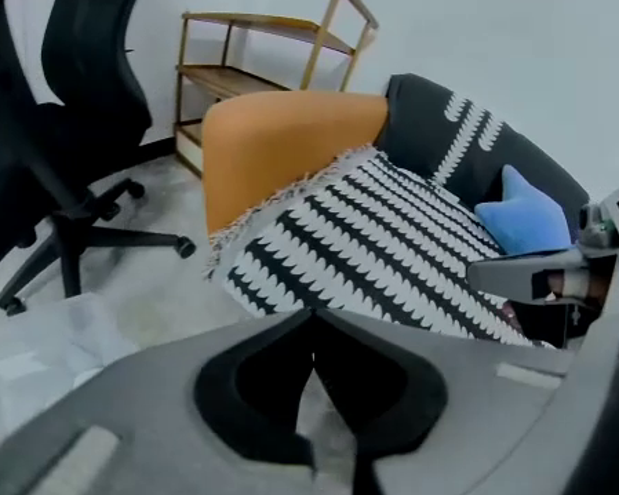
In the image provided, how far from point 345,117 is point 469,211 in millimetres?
479

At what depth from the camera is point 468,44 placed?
1.178 ft

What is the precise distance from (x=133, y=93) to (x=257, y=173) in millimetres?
299

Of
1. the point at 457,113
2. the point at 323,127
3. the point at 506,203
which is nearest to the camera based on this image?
the point at 323,127

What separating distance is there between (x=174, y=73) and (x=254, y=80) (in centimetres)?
37.4

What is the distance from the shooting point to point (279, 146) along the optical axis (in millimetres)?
259

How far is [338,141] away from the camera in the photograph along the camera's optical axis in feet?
1.286

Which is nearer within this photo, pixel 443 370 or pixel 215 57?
pixel 443 370

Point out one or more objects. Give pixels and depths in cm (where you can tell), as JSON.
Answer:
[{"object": "wooden rack", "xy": [251, 51], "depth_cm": 70.0}, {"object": "black office chair", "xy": [77, 66]}, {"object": "orange sofa", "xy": [283, 142], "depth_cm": 26.0}, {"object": "black-and-white patterned throw", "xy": [381, 246], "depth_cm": 34.2}]

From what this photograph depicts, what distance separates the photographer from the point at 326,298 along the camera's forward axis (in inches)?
11.22

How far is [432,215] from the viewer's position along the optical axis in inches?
17.39

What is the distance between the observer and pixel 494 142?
0.444m

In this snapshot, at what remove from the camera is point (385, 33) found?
46.1cm

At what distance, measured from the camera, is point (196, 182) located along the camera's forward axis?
0.842 metres

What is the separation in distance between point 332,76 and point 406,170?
470 millimetres

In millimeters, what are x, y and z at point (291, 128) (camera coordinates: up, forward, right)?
(161, 257, -25)

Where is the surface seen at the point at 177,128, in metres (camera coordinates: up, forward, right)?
(0.521, 0.769, -0.613)

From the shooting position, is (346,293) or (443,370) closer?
(443,370)
